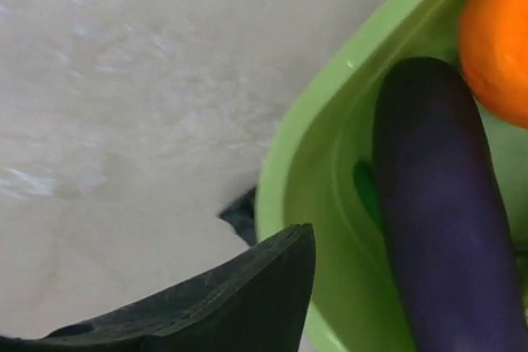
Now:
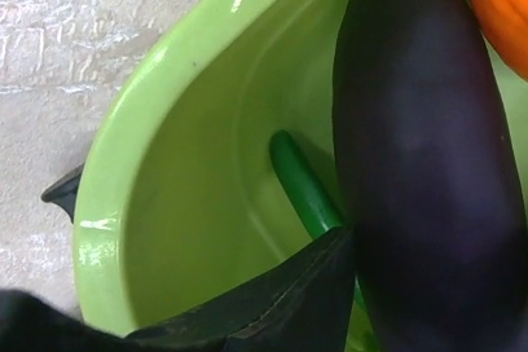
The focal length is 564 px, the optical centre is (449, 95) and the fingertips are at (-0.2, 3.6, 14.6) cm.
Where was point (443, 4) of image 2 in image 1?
[437, 80]
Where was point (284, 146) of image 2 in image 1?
[365, 173]
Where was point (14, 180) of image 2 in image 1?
[200, 207]
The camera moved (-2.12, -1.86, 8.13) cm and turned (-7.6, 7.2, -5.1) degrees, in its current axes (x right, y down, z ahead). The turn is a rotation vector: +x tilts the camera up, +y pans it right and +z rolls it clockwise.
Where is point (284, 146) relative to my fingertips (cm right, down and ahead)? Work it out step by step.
Match in image 1: (365, 173)
Lens distortion: small
Without the rotation = (365, 173) rotated by (7.6, -7.2, 5.1) degrees = (288, 88)
Disparity in y = 88 - 146 = -58 px
Pixels from centre = 88 - 95 = -7 px
Depth = (focal length × move down - pixels from centre × move ahead) / disparity = (564 × (-1.86) - (-7) × 8.13) / (-58) = (-1049.04 - (-56.91)) / (-58) = -992.13 / (-58) = 17.1 cm
Right of the camera = (x - centre x) × depth / focal length = (284 - 449) × 17.1 / 564 = -5.0 cm
Down from the camera = (y - centre y) × depth / focal length = (146 - 95) × 17.1 / 564 = 1.5 cm
From the fingertips = (right, down, depth) - fingertips = (-5.0, 1.5, 17.1) - (-0.2, 3.6, 14.6) = (-4.8, -2.1, 2.5) cm
Between the fingers? no
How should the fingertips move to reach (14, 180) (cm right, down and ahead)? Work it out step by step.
Match in image 1: (200, 207)
Lens distortion: small
Without the rotation = (200, 207) rotated by (7.6, -7.2, 5.1) degrees = (108, 109)
Disparity in x = 108 - 14 = 94 px
Pixels from centre = 108 - 449 = -341 px
Depth = (focal length × move right - pixels from centre × move ahead) / disparity = (564 × (-2.12) - (-341) × 8.13) / 94 = (-1195.68 - (-2772.33)) / 94 = 1576.65 / 94 = 16.8 cm
Right of the camera ≈ -13.2 cm
Down from the camera ≈ 2.6 cm
From the fingertips = (right, down, depth) - fingertips = (-13.2, 2.6, 16.8) - (-0.2, 3.6, 14.6) = (-13.0, -1.0, 2.2) cm
Between the fingers? no
